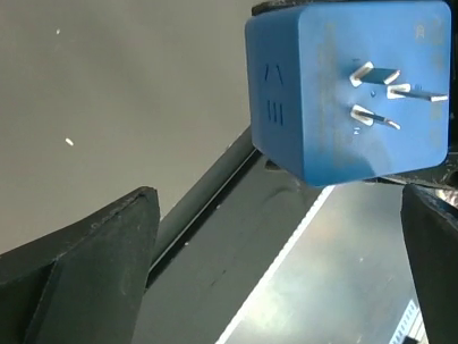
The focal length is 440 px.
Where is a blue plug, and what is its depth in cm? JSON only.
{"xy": [349, 78], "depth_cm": 14.5}
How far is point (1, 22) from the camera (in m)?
0.327
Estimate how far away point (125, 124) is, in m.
0.404
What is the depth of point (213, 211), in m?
0.483
